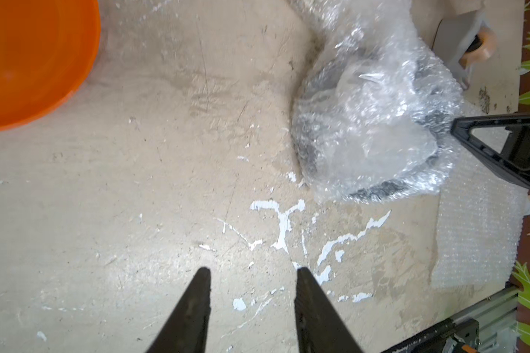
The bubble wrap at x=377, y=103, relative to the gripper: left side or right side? My answer: right.
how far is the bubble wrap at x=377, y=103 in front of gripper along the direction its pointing Roughly 6.5 in ahead of the tips.
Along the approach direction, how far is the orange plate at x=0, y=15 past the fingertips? I'd say 4.7 in.
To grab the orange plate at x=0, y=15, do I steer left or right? Left, that's it.
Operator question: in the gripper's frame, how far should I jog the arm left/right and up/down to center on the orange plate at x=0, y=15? Shift 6.6 in left and 3.3 in up.
